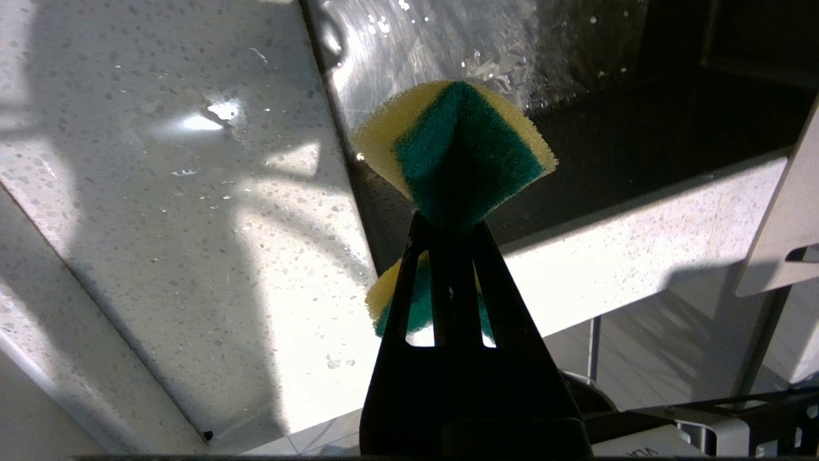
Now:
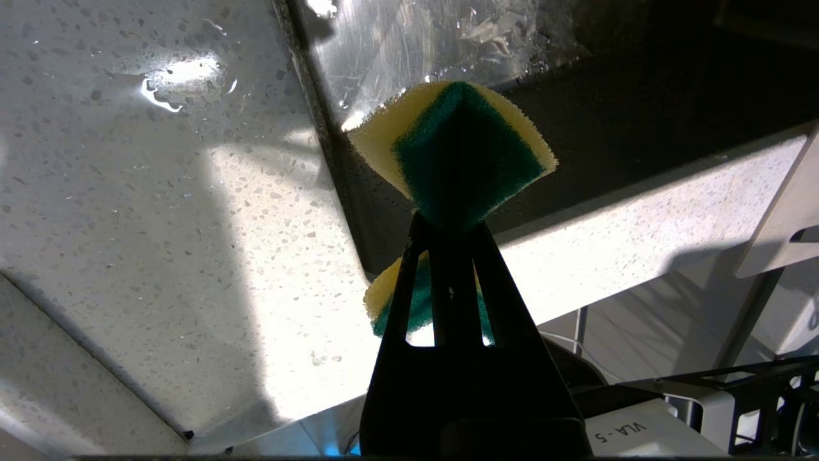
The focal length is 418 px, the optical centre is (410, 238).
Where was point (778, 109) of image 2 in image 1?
[760, 136]
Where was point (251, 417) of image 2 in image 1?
[268, 421]
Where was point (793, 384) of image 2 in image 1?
[810, 414]
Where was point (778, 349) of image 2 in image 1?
[791, 378]
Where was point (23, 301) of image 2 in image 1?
[79, 289]
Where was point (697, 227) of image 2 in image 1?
[691, 243]
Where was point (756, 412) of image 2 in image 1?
[774, 443]
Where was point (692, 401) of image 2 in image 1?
[705, 428]
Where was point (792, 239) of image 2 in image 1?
[788, 259]
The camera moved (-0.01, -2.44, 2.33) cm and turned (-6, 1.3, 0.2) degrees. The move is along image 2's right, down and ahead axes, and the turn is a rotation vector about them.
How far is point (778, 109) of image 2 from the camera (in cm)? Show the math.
In image 1: (760, 136)
Lens distortion: small
Corrected for the turn = (760, 136) rotated by (6, -1.3, -0.2) degrees = (754, 89)
Disparity in x = 754 - 778 = -24 px
Pixels from centre = 754 - 410 = 344 px
Depth = (focal length * move right - pixels from centre * move ahead) / disparity = (418 * (-0.01) - 344 * 2.33) / (-24) = (-4.18 - 801.52) / (-24) = -805.7 / (-24) = 33.6 cm
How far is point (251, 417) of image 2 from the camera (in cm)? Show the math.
In image 1: (268, 421)
Lens distortion: small
Corrected for the turn = (268, 421) rotated by (6, -1.3, -0.2) degrees = (264, 373)
Disparity in y = 373 - 417 = -44 px
Pixels from centre = 373 - 238 = 135 px
Depth = (focal length * move down - pixels from centre * move ahead) / disparity = (418 * (-2.44) - 135 * 2.33) / (-44) = (-1019.92 - 314.55) / (-44) = -1334.47 / (-44) = 30.3 cm
